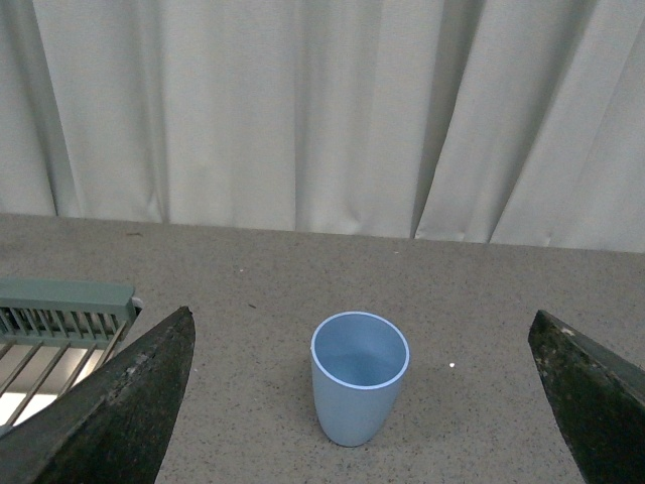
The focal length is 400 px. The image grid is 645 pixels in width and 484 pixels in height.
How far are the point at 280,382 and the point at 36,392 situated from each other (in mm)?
271

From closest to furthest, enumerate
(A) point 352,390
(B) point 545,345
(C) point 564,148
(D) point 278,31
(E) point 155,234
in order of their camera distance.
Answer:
1. (B) point 545,345
2. (A) point 352,390
3. (D) point 278,31
4. (C) point 564,148
5. (E) point 155,234

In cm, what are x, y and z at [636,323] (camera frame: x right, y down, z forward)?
(41.9, 9.9, 53.0)

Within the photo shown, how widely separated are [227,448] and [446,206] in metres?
0.459

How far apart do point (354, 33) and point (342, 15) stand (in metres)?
0.026

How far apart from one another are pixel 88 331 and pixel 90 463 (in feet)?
1.703

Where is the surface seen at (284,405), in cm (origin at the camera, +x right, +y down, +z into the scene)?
(-3.7, 15.5, 39.6)

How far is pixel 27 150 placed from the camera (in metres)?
0.613

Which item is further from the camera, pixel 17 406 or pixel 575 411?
pixel 17 406

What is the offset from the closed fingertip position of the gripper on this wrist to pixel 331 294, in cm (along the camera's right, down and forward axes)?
(0.2, 4.4, 43.9)

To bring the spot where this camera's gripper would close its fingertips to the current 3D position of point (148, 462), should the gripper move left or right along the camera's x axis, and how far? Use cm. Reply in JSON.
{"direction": "left", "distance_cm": 4.5}

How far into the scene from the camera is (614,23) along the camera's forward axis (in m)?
0.479

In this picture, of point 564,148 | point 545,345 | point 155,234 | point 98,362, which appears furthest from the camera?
point 155,234

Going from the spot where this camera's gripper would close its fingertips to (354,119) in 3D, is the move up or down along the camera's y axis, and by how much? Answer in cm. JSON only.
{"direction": "up", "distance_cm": 20.0}

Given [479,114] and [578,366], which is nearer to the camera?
[578,366]

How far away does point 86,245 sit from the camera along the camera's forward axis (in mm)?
610

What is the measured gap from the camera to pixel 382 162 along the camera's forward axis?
59.4cm

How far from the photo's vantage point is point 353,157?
23.60 inches

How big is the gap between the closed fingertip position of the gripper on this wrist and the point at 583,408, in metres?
0.050

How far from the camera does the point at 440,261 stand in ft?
2.032

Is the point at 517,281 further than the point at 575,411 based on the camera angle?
Yes

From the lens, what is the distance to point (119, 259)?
585mm

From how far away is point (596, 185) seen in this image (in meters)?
0.608

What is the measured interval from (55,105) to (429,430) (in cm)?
65.4

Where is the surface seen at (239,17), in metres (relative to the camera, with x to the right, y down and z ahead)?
(-0.104, -0.291, 0.503)

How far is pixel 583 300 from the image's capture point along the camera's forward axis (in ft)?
1.841

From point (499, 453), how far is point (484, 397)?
59 mm
